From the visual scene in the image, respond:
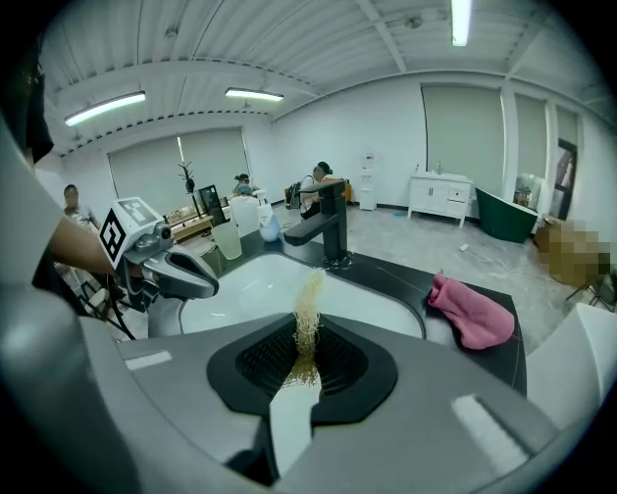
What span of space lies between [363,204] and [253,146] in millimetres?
3540

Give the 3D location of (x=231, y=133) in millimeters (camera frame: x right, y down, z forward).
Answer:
(-2160, -3173, 3268)

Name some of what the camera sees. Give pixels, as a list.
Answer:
- sponge (308, 308)

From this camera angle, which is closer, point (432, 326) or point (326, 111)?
point (432, 326)

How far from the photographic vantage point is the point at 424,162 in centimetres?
217.5

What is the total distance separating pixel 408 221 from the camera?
232.5cm

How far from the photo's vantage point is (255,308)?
0.960 ft

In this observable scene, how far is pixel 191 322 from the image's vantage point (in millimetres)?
248

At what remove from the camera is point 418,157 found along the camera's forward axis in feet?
7.204

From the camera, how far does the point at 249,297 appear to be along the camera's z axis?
32.1cm

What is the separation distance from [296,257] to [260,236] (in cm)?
23.0

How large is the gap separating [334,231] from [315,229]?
7.6 centimetres

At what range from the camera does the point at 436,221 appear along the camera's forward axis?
7.182 feet

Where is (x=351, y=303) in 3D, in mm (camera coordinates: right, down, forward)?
(83, 109, 270)

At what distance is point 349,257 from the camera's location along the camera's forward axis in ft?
1.162

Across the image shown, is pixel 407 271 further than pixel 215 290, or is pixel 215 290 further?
pixel 407 271

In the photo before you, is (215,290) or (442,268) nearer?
(215,290)

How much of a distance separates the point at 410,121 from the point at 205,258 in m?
3.652
